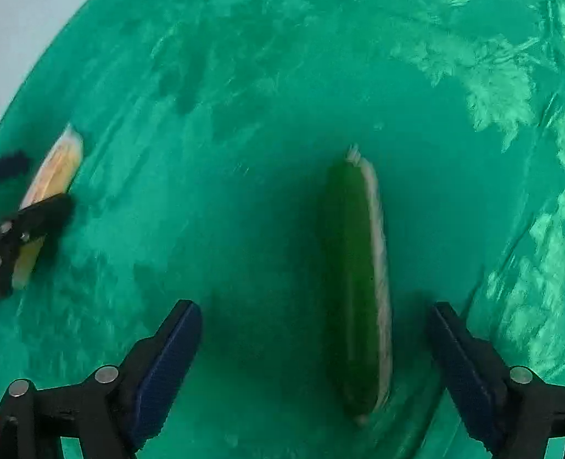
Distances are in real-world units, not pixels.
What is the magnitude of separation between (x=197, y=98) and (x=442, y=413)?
0.617 feet

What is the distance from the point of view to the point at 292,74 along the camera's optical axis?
161mm

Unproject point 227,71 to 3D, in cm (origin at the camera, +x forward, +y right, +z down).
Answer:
(17.1, -3.2, -8.7)

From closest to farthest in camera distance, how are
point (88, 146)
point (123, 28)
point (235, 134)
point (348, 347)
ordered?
point (348, 347) → point (235, 134) → point (88, 146) → point (123, 28)

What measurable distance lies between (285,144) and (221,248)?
54 mm

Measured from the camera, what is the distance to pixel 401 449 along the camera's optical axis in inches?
4.14

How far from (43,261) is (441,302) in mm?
211

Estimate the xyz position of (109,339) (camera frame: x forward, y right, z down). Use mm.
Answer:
(145, -85, 54)

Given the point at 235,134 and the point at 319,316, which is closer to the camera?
the point at 319,316

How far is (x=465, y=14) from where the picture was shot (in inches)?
5.86

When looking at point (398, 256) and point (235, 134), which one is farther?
point (235, 134)

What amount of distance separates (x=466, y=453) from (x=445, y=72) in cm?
17.4

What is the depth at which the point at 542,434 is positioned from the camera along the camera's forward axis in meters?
0.045

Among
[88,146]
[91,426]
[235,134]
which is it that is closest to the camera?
[91,426]

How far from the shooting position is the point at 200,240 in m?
0.147

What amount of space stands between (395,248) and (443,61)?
102 mm

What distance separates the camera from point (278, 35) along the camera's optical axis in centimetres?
17.1

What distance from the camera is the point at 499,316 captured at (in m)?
0.109

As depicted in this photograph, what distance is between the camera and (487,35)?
0.466 feet

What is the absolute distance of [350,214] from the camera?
0.116 meters

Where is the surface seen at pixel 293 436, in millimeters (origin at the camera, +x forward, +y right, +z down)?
(116, 3, 82)

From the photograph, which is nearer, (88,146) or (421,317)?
(421,317)

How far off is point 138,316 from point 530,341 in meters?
0.169
